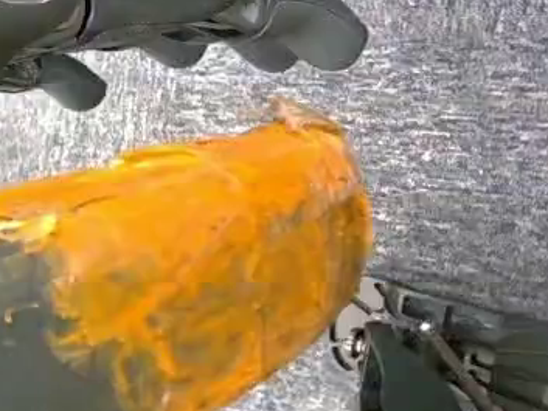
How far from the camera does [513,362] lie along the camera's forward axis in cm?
58.8

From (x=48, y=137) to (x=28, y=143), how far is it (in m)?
0.045

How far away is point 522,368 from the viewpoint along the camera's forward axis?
58.4cm

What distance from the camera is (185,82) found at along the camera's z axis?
2.631ft

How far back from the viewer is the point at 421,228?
0.651m

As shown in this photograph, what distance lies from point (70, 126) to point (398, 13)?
47.1cm

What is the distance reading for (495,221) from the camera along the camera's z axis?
0.615m

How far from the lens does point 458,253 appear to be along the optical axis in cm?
63.2

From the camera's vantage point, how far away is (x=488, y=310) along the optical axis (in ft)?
2.000

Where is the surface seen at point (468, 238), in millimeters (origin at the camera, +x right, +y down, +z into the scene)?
(172, 31, 628)

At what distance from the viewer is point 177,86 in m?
0.810

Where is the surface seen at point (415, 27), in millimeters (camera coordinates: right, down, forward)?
(130, -168, 658)

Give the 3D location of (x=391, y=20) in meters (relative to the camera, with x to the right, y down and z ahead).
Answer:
(0.111, -0.178, 0.671)

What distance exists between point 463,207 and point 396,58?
158mm

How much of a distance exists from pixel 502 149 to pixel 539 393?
8.26 inches

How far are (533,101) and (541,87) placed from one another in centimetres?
1.3

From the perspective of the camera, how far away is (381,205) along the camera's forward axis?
67.1 cm

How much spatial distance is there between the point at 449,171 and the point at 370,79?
0.400ft
